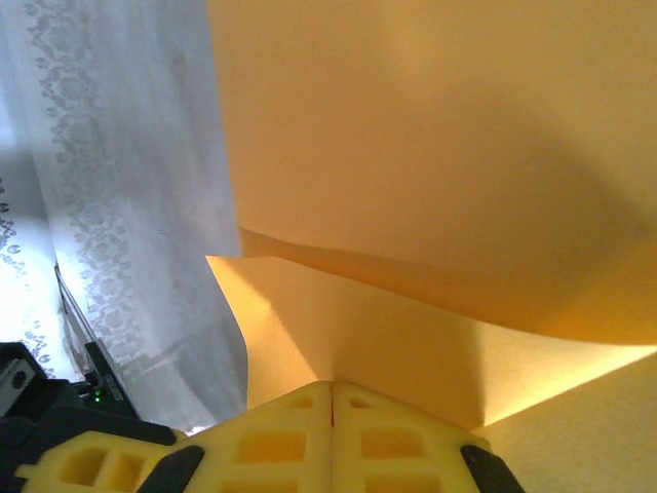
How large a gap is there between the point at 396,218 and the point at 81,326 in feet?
1.90

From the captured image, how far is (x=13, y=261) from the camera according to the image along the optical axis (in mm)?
545

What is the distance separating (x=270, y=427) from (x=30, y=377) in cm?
12.9

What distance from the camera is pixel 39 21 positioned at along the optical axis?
484 millimetres

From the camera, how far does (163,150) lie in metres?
0.15

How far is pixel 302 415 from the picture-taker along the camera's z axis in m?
0.07

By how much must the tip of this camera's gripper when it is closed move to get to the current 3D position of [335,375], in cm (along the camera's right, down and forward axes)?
(0.1, -0.6, 0.1)

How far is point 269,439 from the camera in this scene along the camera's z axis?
0.232 feet

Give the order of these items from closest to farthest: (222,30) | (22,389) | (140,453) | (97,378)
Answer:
1. (222,30)
2. (140,453)
3. (22,389)
4. (97,378)

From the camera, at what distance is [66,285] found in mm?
584

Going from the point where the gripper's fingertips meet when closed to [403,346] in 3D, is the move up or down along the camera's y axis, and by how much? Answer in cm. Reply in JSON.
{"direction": "up", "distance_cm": 1.7}

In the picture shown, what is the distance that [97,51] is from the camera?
186 millimetres

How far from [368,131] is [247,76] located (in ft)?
0.14

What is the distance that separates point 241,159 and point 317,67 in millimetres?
38

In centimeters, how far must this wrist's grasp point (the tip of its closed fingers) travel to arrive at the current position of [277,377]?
2.6

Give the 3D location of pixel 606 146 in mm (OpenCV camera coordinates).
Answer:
(31, -12, 45)

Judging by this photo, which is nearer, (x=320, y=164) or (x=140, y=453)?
(x=320, y=164)

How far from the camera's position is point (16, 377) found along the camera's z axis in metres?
0.15

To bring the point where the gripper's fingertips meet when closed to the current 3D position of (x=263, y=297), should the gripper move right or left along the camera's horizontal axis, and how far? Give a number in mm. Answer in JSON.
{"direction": "left", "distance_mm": 18}

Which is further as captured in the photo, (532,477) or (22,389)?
(22,389)

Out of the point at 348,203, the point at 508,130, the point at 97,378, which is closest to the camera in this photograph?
the point at 508,130

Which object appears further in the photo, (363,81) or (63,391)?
(63,391)

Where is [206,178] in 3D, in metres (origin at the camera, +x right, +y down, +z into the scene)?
(-0.038, -0.023, 0.126)

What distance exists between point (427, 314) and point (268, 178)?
5.1 cm

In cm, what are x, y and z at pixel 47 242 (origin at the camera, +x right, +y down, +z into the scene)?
(-39.6, -1.1, 56.4)

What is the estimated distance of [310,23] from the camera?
0.07 meters

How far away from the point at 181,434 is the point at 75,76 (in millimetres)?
561
